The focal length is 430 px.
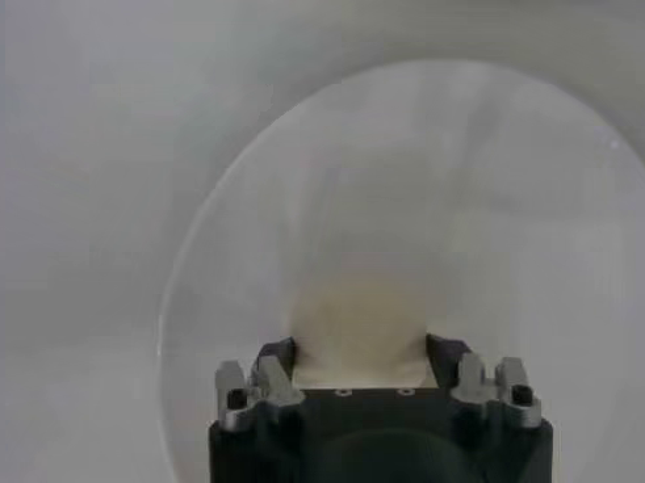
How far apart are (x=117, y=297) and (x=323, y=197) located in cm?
11.5

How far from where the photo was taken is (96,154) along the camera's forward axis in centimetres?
21.6

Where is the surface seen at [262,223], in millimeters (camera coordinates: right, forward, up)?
(-29, 215, 9)

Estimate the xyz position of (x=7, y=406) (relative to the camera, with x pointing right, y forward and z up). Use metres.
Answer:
(-0.152, 0.214, -0.080)

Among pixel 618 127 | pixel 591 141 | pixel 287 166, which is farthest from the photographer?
pixel 618 127

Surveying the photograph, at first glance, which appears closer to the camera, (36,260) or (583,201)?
(36,260)

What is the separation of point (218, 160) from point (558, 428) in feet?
0.852

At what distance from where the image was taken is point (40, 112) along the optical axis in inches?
8.30

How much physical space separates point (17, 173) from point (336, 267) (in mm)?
160

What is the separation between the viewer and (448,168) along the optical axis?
238 mm

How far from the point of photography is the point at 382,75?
20.8 cm

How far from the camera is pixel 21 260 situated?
0.212 m

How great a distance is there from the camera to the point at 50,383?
0.217 metres

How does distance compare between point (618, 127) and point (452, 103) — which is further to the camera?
point (618, 127)

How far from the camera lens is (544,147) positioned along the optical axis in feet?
0.786

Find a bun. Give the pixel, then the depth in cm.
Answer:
[359, 331], 22.4 cm

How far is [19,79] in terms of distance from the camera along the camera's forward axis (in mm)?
209

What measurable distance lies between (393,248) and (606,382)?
6.58 inches
